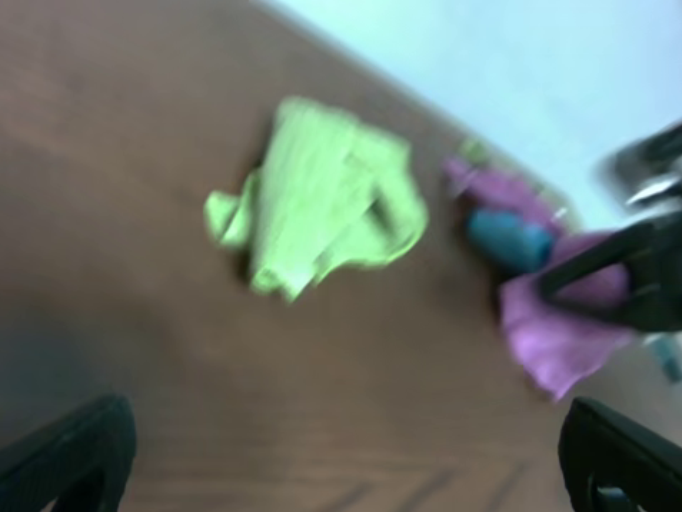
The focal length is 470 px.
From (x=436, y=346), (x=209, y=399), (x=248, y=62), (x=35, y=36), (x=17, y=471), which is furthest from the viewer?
(x=248, y=62)

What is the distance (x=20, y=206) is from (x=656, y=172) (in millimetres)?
374

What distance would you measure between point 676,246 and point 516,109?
60.6 centimetres

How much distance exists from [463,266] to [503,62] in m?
0.40

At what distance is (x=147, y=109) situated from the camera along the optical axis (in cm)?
32.4

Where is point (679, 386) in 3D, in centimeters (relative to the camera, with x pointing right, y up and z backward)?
(65.1, -25.2, -87.8)

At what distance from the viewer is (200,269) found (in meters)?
0.28

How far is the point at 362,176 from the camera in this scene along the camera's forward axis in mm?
364

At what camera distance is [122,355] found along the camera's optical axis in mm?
227

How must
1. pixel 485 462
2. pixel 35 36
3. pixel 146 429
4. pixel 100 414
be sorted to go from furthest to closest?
pixel 485 462
pixel 35 36
pixel 146 429
pixel 100 414

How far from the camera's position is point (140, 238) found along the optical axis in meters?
0.27

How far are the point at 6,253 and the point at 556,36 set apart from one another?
0.78 metres

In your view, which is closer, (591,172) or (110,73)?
(110,73)

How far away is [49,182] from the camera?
248 mm

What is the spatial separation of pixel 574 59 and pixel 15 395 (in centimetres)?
85.5

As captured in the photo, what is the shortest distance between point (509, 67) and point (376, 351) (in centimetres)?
59.0

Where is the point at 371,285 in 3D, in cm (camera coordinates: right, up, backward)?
(2.5, -2.5, -39.0)

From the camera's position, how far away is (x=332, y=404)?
0.30m

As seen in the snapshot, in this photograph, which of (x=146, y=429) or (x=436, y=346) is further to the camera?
(x=436, y=346)

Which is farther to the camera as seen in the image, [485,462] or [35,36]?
[485,462]

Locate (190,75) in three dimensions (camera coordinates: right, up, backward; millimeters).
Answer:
(-122, 146, -376)

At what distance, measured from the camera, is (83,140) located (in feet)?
0.90

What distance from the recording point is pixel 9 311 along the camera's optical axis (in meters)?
0.20
